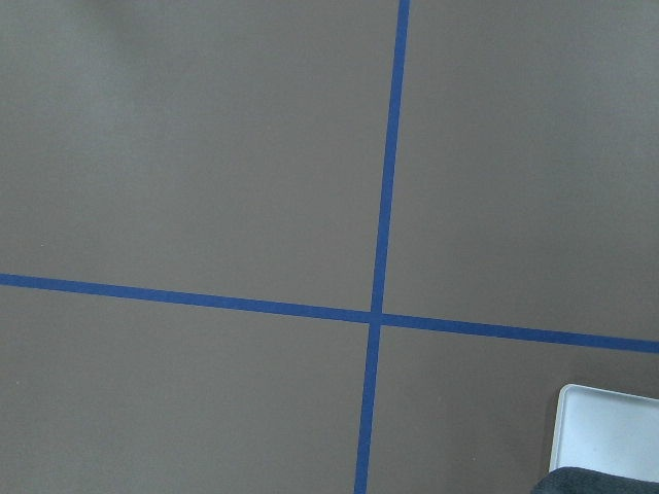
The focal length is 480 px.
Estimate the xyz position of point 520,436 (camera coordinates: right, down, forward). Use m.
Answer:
(0.157, 0.155, 0.395)

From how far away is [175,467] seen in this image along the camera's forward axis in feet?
1.324

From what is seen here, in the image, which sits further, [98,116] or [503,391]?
[98,116]

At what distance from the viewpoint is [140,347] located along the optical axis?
1.370 feet

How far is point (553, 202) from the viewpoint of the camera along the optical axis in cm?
41.9

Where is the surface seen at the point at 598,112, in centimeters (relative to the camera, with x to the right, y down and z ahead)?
(24.0, -12.3, 42.7)

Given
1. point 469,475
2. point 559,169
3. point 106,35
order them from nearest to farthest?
point 469,475
point 559,169
point 106,35

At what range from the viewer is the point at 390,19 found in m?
0.447

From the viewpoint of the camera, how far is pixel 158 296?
1.387 ft

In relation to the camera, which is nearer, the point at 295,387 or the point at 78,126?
the point at 295,387

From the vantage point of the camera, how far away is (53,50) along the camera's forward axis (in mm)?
457

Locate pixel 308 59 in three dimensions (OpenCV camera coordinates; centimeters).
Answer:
(-2.0, -17.7, 44.5)

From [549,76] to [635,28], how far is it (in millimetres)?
94

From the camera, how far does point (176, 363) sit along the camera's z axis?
414 millimetres

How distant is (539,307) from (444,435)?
0.135 meters

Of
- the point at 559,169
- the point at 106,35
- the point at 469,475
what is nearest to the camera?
the point at 469,475

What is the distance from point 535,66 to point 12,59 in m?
0.493

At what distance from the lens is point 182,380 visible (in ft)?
1.353

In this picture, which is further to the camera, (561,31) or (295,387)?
(561,31)

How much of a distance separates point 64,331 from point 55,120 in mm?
197

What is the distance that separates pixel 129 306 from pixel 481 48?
0.394 m

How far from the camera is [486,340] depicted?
1.332 ft

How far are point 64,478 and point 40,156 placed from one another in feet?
0.941
